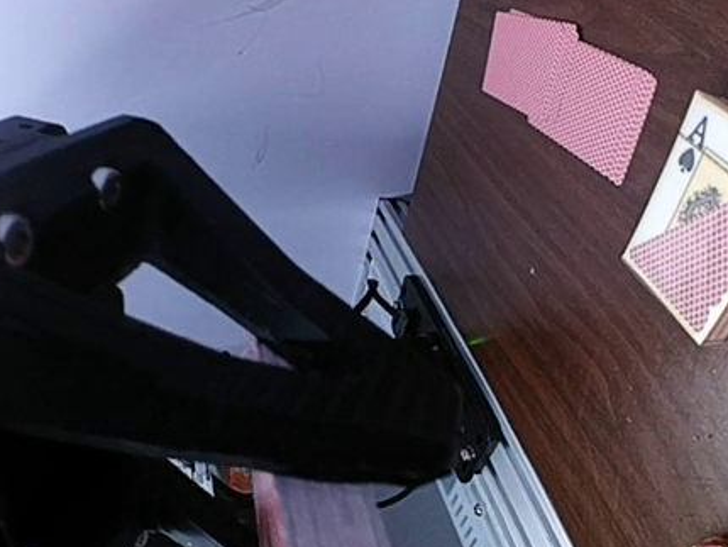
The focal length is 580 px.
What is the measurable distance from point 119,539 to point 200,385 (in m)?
0.09

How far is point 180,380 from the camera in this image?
0.06 m

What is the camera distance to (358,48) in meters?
0.52

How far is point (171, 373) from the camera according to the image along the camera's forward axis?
2.36 inches

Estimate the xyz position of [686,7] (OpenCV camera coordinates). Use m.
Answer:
(0.161, -0.131, 0.233)

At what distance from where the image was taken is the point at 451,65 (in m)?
0.47

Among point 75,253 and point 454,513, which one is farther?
point 454,513

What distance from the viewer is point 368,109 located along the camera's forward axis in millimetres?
566

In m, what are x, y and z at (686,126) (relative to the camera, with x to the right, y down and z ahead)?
(0.143, -0.065, 0.222)

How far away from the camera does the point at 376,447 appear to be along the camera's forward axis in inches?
2.57

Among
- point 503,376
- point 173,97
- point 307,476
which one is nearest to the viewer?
point 307,476

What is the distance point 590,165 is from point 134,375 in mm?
308

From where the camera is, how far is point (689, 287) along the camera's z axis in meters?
0.23

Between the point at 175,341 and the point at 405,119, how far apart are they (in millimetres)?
551

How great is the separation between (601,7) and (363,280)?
1.502ft

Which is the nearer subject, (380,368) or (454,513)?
(380,368)

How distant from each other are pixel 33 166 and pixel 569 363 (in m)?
0.32

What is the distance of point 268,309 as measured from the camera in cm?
8.4

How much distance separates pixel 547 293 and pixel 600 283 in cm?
5.2

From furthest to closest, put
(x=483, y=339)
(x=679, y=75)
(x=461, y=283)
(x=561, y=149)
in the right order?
(x=461, y=283), (x=483, y=339), (x=561, y=149), (x=679, y=75)

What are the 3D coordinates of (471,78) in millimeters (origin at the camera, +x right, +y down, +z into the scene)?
(87, -156, 441)

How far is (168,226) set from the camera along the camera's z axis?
3.64 inches

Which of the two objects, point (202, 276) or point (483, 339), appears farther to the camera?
point (483, 339)
